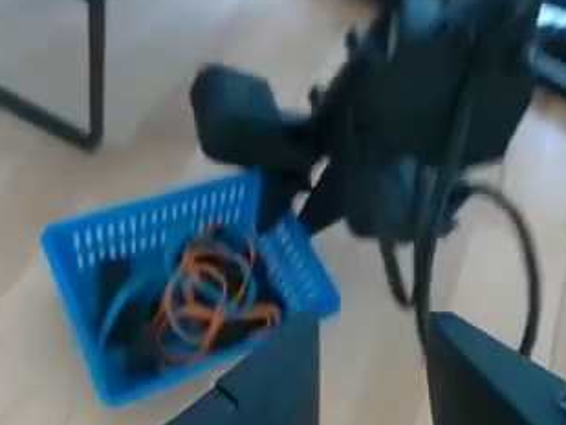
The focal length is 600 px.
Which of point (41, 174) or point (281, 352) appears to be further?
point (41, 174)

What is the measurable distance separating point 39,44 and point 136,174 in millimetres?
138

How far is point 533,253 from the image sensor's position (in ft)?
1.634

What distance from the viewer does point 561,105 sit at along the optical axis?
2.055ft

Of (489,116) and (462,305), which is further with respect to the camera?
(462,305)

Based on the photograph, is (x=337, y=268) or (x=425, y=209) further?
(x=337, y=268)

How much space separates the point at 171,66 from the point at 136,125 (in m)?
0.069

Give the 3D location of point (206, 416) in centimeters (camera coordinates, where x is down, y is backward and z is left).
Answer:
(2.3, -6.7, 0.9)

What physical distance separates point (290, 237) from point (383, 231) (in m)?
0.098

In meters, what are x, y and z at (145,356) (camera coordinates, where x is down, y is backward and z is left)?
(0.089, -0.370, 0.085)

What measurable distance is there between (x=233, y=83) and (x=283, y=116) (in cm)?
3.2

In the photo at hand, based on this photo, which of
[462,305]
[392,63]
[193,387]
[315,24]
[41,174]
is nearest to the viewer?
[392,63]

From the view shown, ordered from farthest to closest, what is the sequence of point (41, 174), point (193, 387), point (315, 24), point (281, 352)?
point (315, 24), point (41, 174), point (193, 387), point (281, 352)

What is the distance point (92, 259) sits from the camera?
0.374 metres

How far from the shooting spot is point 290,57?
0.551m

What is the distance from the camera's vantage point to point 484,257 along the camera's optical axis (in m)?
0.496

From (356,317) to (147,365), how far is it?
0.155 metres

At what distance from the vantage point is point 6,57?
18.45 inches

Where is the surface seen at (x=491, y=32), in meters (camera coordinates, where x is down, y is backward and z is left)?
(-0.068, -0.223, -0.079)

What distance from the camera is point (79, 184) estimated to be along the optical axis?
43.2 centimetres

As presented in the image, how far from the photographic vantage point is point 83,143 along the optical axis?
445mm

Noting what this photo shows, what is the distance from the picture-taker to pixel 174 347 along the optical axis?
1.225 ft

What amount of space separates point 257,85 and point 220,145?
5.1cm
